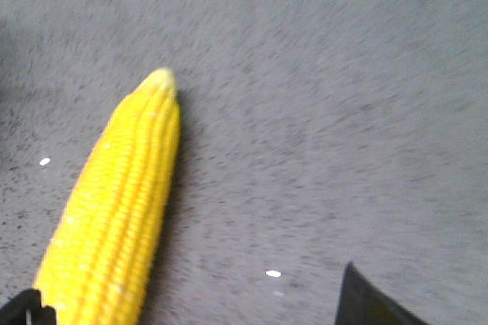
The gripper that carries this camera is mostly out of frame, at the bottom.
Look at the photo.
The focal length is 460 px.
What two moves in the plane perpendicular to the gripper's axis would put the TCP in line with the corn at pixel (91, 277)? The in-plane displacement from the gripper axis to the corn at pixel (91, 277) amounts to 4.5 cm left and 3.8 cm down.
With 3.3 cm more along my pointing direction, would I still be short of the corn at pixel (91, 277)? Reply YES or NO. YES
